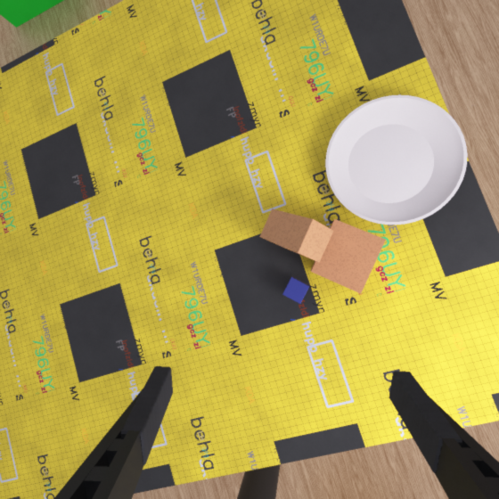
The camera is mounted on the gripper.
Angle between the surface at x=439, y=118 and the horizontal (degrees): 33°
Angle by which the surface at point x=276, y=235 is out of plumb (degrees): 45°
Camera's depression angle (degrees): 78°
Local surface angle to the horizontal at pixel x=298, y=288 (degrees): 1°
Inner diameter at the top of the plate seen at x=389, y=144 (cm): 17.8 centimeters
